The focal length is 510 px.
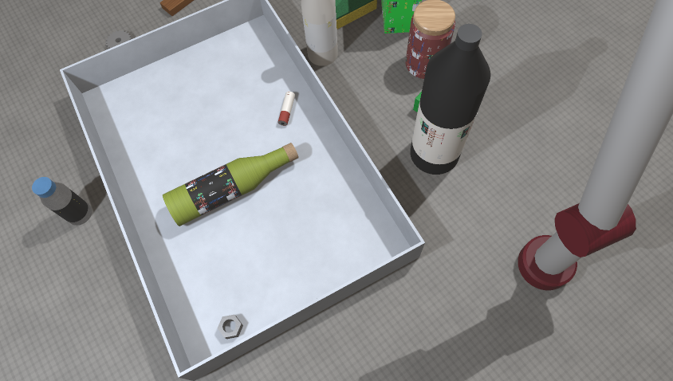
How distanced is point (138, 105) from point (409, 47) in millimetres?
524

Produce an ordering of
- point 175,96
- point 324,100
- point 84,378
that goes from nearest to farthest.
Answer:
point 84,378, point 324,100, point 175,96

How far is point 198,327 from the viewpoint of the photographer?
801 millimetres

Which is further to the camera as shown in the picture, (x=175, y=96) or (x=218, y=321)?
(x=175, y=96)

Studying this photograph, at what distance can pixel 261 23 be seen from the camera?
1.048m

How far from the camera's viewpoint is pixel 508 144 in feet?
3.007

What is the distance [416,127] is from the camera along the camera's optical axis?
0.823m

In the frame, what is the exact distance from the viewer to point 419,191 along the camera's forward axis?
0.885m

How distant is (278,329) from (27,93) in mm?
696

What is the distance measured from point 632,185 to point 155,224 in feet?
2.336

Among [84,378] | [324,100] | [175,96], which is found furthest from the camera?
[175,96]

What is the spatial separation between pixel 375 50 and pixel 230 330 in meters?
0.593

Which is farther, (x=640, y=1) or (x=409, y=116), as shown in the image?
(x=640, y=1)

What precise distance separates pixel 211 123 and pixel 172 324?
0.369 meters

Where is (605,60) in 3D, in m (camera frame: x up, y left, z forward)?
(0.251, -0.519, 0.984)

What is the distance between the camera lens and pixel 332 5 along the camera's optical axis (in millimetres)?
880

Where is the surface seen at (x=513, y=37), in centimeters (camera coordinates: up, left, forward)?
(30.5, -35.1, 101.5)

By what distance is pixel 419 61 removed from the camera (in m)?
0.935

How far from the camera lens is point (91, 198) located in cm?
90.3

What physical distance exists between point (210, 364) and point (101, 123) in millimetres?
513

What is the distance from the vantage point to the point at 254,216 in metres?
0.875

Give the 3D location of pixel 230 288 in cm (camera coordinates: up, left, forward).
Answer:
(-15.9, 17.1, 82.4)
